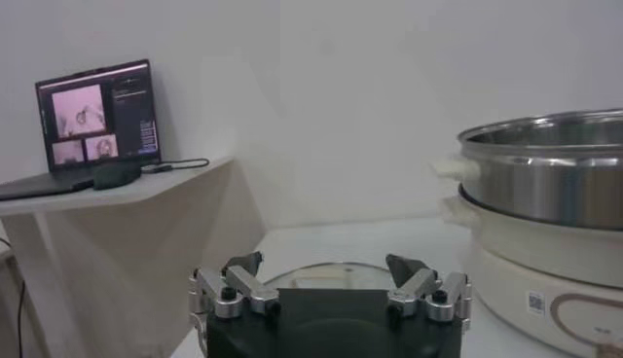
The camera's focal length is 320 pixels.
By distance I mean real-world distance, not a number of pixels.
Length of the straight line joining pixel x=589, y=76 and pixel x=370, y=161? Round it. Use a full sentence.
The segment joining pixel x=589, y=76 and pixel x=370, y=161 has a length of 45 cm.

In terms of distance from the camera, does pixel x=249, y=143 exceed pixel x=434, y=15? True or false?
true

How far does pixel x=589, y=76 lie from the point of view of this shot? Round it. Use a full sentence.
Pixel x=589, y=76 lies at roughly 61 cm from the camera.

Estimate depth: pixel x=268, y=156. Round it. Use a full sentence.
The camera is separated from pixel x=268, y=156 by 79 cm.

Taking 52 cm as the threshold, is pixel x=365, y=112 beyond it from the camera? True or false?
true

